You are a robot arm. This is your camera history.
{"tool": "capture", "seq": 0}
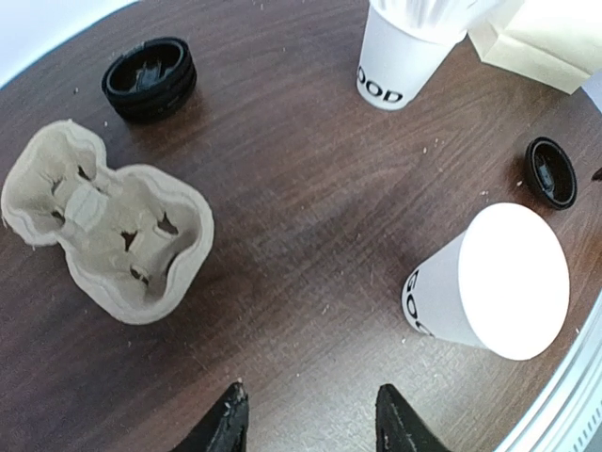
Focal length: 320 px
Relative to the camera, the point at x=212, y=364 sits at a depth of 21.9 centimeters.
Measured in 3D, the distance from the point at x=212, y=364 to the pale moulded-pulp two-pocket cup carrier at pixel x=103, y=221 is 13.6 centimeters.
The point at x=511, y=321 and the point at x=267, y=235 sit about 18.5 centimeters from each other.
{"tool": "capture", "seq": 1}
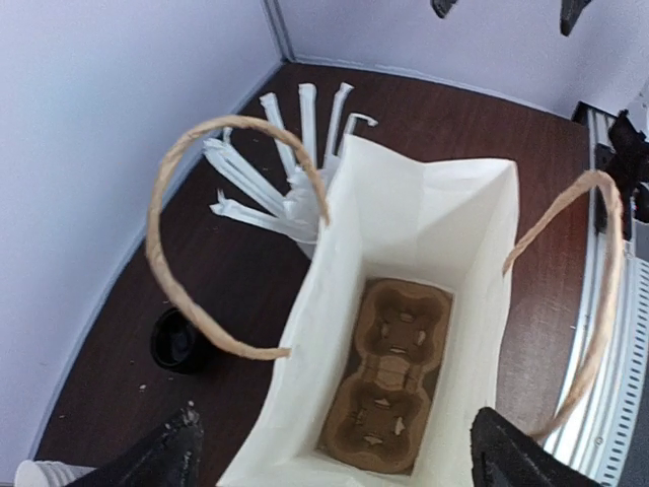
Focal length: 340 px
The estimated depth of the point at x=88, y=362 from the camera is 46.5 centimeters.
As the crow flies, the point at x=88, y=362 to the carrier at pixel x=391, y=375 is 50.1 centimeters.
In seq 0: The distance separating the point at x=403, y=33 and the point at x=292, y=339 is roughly 24.9 centimeters.
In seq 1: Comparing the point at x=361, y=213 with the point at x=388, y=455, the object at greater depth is the point at x=388, y=455.
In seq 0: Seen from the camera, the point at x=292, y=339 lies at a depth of 23.2 centimeters.
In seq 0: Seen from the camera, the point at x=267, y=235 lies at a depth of 25.3 centimeters.
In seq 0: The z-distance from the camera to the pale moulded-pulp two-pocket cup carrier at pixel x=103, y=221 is 20.6 centimeters.
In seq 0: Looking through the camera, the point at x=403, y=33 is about 20.1 centimeters away.
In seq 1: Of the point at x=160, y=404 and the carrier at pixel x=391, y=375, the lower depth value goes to the carrier at pixel x=391, y=375.
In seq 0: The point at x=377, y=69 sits 25.6 centimeters from the camera.
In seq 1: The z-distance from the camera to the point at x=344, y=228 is 23.7 centimeters.
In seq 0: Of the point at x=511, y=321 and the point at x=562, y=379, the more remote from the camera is the point at x=562, y=379.
